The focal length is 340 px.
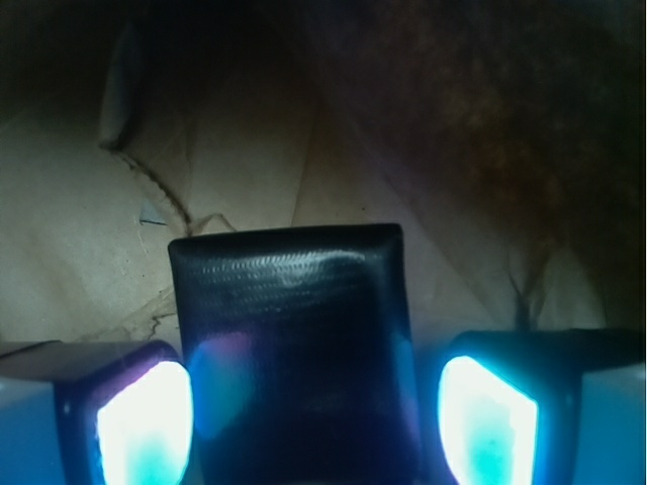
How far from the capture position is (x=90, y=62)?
0.092 m

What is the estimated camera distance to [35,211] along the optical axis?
89mm

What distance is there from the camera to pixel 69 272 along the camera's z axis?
0.292 feet

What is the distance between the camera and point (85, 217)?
0.298 ft

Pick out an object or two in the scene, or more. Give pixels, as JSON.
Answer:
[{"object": "black box", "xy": [292, 350]}]

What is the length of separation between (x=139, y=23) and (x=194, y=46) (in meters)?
0.019

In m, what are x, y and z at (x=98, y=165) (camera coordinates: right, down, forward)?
(-0.060, -0.023, 0.092)

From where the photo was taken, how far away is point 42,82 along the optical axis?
3.56 inches

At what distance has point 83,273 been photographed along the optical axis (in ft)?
0.293

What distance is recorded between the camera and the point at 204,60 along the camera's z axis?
95 mm

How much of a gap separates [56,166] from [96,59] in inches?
1.33

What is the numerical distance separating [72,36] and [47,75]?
0.014 m

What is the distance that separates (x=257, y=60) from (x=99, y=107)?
48mm

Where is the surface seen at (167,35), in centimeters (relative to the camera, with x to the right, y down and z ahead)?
(-4.1, -6.3, 9.4)

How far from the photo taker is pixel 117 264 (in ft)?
0.299
